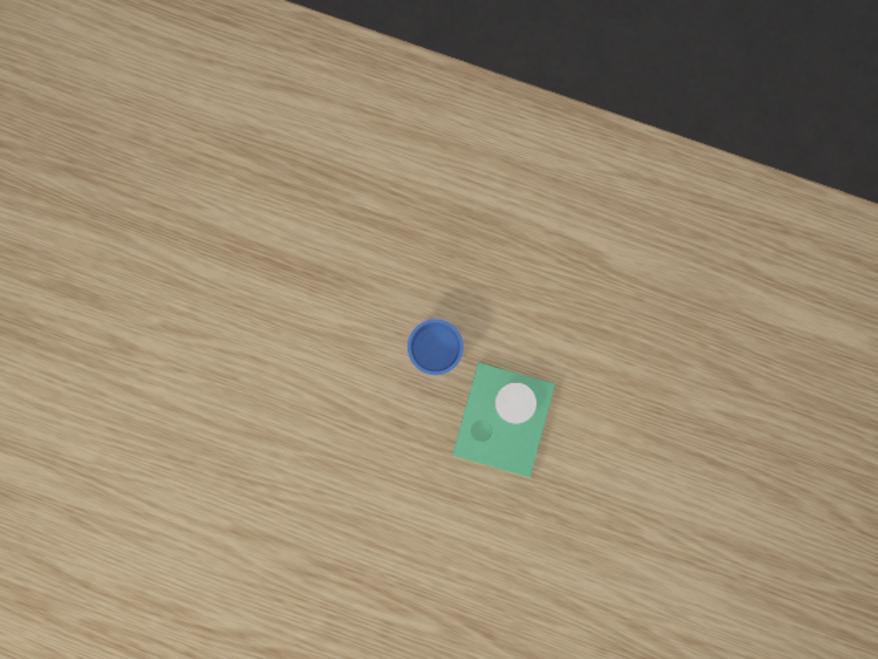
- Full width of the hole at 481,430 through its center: 2 cm
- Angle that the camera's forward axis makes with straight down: 5°
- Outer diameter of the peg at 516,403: 4 cm
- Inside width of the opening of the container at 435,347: 4 cm
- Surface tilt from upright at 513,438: 90°
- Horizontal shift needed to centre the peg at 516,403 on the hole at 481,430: 4 cm
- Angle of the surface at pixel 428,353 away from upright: 90°
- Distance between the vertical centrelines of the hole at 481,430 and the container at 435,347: 8 cm
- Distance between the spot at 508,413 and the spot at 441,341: 9 cm
